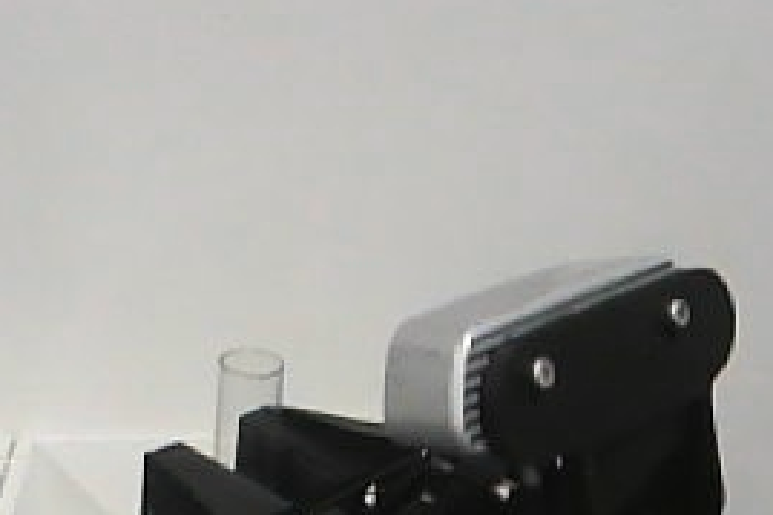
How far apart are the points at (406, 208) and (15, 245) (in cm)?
25.5
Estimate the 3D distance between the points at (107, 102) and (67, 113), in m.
0.027
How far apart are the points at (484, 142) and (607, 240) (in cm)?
10.7
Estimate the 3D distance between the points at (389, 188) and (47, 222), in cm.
22.2
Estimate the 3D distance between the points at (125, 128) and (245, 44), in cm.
9.2
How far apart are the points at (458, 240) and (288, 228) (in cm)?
11.2
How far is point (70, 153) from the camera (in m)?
0.897
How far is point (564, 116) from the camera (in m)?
0.899
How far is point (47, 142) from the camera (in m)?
0.892
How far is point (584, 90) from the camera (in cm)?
89.3
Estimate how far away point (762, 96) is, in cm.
90.4
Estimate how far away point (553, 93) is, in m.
0.894
